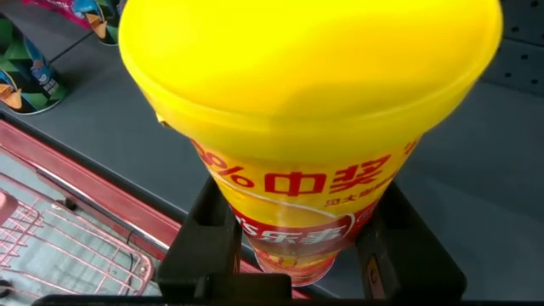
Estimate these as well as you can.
Is pixel (423, 163) farther from the camera than pixel (131, 122)? Answer yes or no.
=> no
I want the one farther from the camera, pixel (189, 195) or pixel (421, 261).
=> pixel (189, 195)
From the camera's point of view, which is nearer: pixel (459, 214) or pixel (136, 281)?
=> pixel (459, 214)
Report the depth value at pixel (502, 92).
=> 12.3 inches
Roughly how far is pixel (421, 261) from pixel (136, 281) in the actual scene?
=> 48.6 inches
